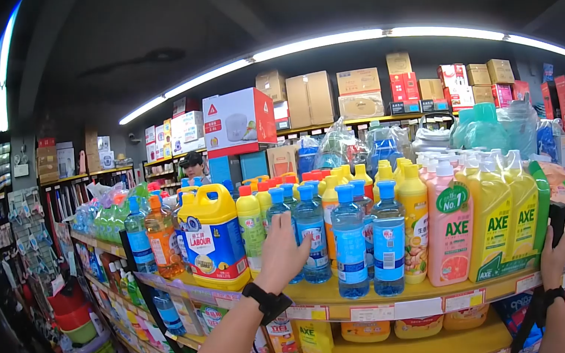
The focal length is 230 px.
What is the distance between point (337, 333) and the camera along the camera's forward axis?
0.55 meters

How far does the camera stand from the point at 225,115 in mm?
956

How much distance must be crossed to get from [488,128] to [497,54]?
7.902 feet

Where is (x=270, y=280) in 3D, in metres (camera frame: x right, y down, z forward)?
(-0.024, 0.165, 0.338)

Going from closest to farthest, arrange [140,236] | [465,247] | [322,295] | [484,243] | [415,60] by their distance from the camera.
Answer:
[484,243] < [465,247] < [322,295] < [140,236] < [415,60]

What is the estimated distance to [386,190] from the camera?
0.37m

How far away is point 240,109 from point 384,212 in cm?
75.0

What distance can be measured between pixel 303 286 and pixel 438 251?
0.30 meters

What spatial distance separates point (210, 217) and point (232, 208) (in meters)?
0.06

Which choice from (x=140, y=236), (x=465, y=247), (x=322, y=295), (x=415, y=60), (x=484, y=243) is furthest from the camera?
(x=415, y=60)

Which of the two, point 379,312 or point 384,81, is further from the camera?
point 384,81

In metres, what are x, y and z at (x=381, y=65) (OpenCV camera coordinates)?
(1.021, -1.214, 2.071)

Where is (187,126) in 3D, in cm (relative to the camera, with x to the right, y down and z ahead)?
(-127.9, -66.4, 281.6)

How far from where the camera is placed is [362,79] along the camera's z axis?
2.17 m

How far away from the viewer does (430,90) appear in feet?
6.93

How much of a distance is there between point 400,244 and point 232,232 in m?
0.36

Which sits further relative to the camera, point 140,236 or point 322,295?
point 140,236

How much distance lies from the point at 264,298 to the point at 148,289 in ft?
2.02

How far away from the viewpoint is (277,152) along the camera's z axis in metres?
0.97

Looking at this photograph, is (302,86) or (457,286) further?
(302,86)

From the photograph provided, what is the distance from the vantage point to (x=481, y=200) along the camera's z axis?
0.933 feet

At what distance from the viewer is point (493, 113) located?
563 millimetres

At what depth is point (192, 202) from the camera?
1.674 ft
